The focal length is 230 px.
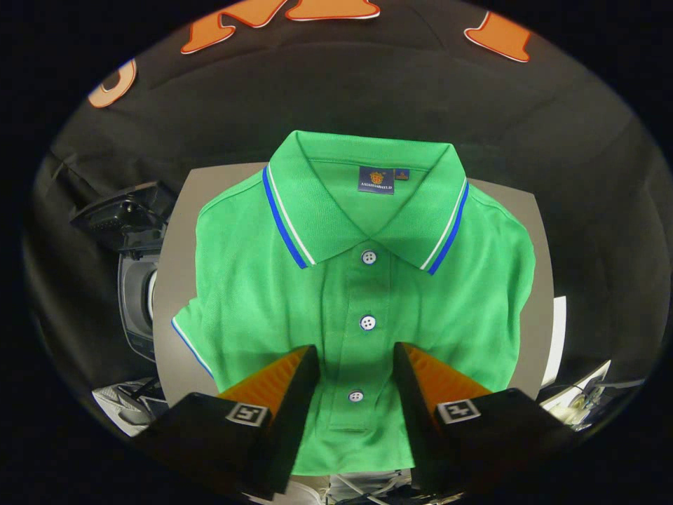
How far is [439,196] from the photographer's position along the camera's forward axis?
17.4cm

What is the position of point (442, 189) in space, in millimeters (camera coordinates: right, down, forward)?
(89, -63, 175)

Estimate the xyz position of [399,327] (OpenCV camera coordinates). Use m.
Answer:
(0.044, 0.060, 0.148)

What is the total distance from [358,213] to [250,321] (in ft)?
0.413

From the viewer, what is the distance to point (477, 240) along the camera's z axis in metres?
0.167

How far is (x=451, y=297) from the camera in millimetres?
153

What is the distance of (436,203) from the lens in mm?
172

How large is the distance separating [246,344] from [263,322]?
2.5 cm

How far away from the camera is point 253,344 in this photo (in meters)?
0.145

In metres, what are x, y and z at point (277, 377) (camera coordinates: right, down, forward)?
(-0.031, 0.072, 0.097)

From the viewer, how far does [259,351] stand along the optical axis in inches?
5.65

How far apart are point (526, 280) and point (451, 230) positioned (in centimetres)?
9.3

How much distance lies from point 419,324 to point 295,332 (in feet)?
0.291

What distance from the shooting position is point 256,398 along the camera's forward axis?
0.248 ft

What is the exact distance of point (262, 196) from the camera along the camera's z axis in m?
0.193

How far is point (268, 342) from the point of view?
14.6 centimetres
